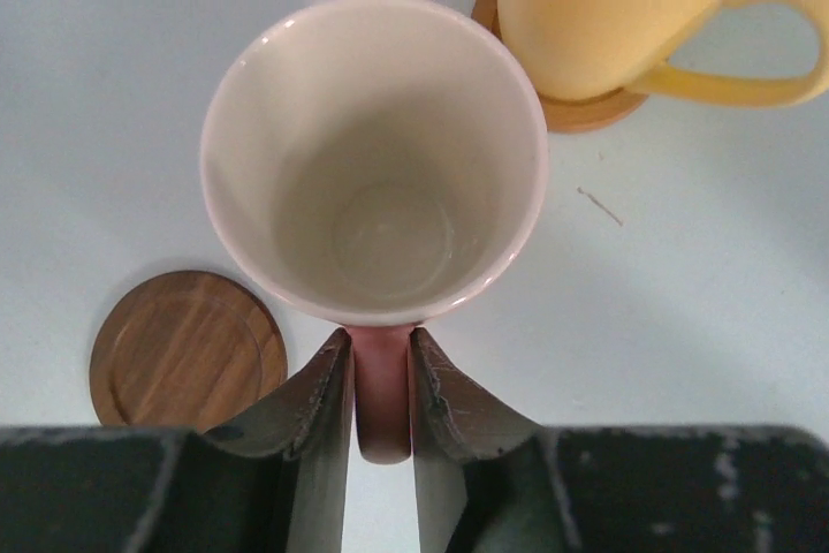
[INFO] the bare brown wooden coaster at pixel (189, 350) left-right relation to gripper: left
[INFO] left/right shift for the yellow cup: right 0.071 m
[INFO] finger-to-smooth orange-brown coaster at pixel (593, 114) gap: 0.148 m
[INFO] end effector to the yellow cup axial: 0.081 m
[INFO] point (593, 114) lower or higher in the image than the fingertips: higher
